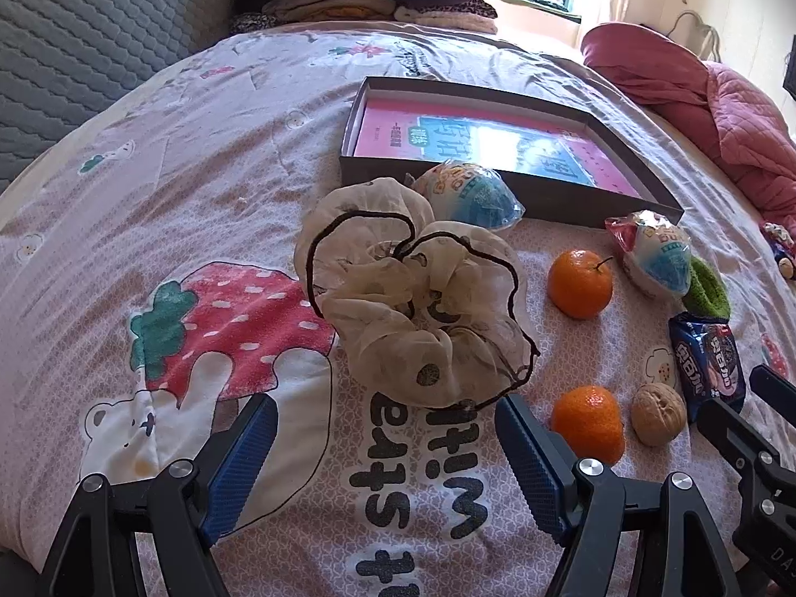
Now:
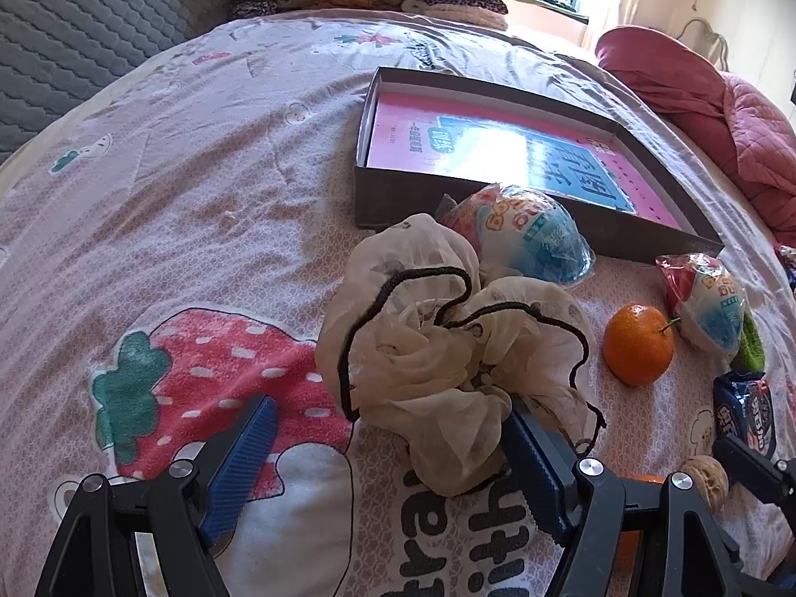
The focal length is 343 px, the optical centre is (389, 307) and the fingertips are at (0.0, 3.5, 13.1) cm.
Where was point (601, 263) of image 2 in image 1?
[553, 227]
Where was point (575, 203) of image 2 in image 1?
[528, 177]
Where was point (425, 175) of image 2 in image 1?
[398, 160]
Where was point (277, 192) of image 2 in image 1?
[280, 182]
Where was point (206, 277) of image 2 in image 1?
[225, 242]
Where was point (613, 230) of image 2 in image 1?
[562, 198]
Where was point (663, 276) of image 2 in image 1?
[612, 234]
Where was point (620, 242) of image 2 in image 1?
[572, 208]
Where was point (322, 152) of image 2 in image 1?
[317, 150]
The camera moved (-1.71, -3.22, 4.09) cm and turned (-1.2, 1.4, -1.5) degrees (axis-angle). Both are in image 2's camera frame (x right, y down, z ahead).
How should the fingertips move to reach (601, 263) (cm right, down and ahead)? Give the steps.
In image 1: (553, 227)
Lens distortion: too large to triangulate
Depth ≈ 18.6 cm
Right of the camera ≈ 13.4 cm
Down from the camera ≈ -2.8 cm
Offset = (right, down, depth) - fingertips = (13.4, -2.8, 18.6) - (0.0, 3.5, 13.1) = (13.4, -6.3, 5.5) cm
Is that point where the fingertips would close? no
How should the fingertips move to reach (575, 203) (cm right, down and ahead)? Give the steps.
In image 1: (528, 177)
Lens distortion: too large to triangulate
Depth ≈ 16.7 cm
Right of the camera ≈ 10.5 cm
Down from the camera ≈ -5.9 cm
Offset = (right, down, depth) - fingertips = (10.5, -5.9, 16.7) - (0.0, 3.5, 13.1) = (10.5, -9.4, 3.6) cm
Is that point where the fingertips would close? no
